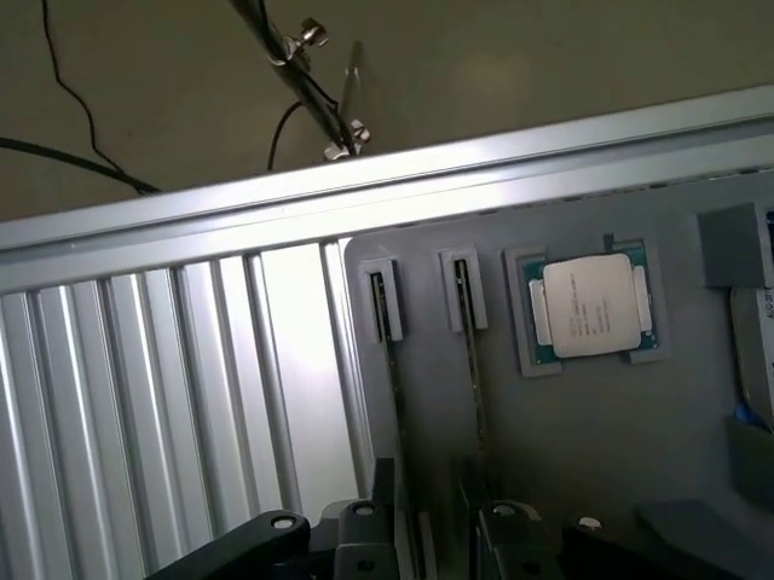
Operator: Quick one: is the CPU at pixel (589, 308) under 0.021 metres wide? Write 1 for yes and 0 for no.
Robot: 0
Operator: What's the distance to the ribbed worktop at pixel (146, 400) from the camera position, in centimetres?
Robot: Approximately 25 centimetres.
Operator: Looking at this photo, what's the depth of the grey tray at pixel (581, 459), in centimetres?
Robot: About 22 centimetres.
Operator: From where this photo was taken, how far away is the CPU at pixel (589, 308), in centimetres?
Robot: That's 20 centimetres.
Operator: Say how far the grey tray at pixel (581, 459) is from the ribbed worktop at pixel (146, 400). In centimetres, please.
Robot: Close to 22 centimetres.
